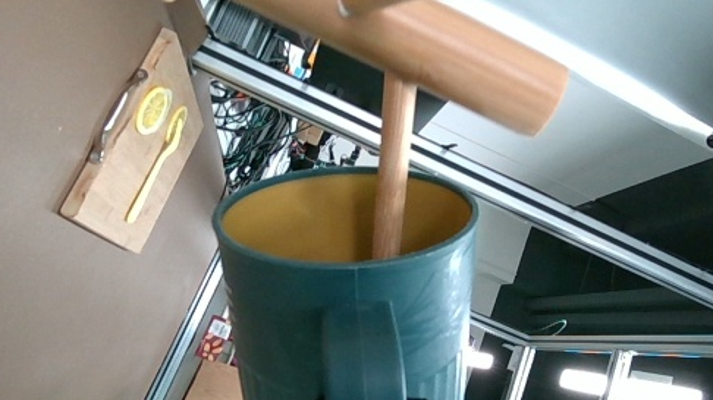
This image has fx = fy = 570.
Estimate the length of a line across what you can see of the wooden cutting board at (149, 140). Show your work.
Real size ~ 23.6 cm
Endpoints: (98, 233), (187, 73)
Size in pixels = sqrt((187 - 98)**2 + (233 - 73)**2) = 183 px
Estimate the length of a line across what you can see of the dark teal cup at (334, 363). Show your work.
Real size ~ 6.5 cm
Endpoints: (239, 363), (462, 363)
Size in pixels = 462 - 239 = 223 px
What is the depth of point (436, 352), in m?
0.158
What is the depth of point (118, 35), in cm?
55.1
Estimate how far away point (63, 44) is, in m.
0.465
